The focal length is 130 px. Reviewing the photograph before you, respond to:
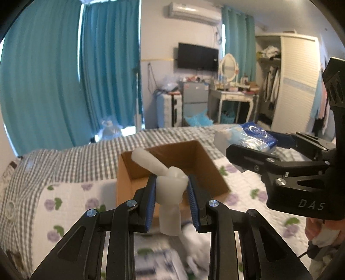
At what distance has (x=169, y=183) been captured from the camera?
0.335ft

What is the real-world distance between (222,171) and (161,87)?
5.262 feet

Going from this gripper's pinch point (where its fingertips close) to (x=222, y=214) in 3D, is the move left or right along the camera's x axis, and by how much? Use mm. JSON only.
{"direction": "right", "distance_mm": 29}

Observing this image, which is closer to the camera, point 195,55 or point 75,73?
point 75,73

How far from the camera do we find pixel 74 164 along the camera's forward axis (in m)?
0.382

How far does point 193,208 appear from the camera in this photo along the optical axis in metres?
0.079

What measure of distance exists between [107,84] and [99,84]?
113 mm

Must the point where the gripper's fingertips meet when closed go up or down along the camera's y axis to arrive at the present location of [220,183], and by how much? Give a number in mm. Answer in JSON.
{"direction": "down", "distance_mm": 44}

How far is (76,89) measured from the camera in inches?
47.33

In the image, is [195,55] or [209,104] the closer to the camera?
[195,55]

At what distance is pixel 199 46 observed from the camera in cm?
154.2

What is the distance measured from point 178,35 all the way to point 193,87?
876mm

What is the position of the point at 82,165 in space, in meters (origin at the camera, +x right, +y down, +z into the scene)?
(-0.304, 0.072, 0.376)

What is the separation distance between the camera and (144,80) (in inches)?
66.25

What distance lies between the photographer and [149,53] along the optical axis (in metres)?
1.513

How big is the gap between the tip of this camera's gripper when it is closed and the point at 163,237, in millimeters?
186

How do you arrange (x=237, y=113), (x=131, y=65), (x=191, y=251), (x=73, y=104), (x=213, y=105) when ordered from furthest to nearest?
(x=237, y=113), (x=213, y=105), (x=131, y=65), (x=73, y=104), (x=191, y=251)

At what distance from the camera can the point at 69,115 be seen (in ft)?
3.359

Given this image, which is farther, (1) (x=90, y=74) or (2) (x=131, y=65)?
(2) (x=131, y=65)

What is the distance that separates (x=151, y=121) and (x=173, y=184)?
1954 mm

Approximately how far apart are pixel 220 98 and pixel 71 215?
195.2 cm

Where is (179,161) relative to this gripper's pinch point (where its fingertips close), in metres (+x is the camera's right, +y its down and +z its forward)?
(0.022, 0.012, 0.232)

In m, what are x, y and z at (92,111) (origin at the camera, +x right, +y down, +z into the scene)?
(-1.098, -0.459, 1.581)

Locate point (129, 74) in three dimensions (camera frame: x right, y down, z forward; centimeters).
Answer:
(-59.8, -98.8, 160.3)

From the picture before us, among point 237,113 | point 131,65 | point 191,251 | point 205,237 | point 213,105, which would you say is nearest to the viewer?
point 191,251

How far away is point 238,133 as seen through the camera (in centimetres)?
12.7

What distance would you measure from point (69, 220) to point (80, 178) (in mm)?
146
